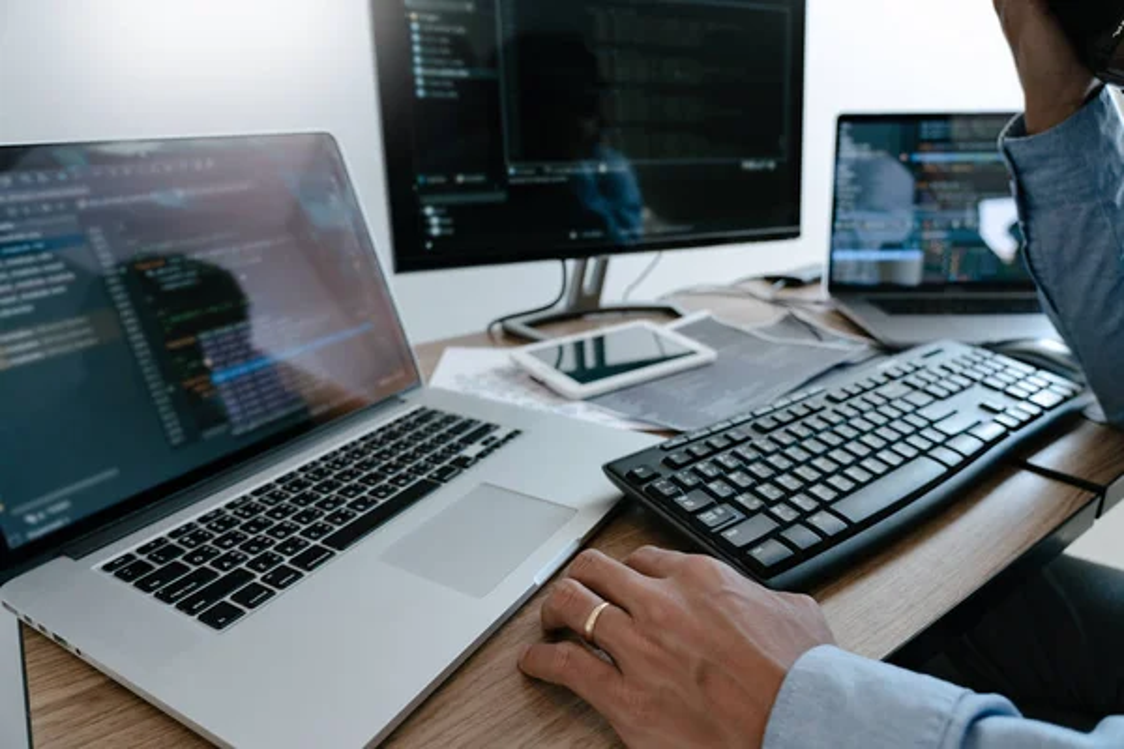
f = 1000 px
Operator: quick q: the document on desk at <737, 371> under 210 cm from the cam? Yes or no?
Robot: Yes
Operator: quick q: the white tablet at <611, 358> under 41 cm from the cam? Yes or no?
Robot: No
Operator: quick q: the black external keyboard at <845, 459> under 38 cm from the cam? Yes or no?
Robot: No
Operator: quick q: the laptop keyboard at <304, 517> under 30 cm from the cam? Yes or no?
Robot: No
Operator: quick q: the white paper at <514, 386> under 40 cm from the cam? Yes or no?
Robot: No
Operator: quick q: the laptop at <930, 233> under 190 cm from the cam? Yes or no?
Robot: Yes
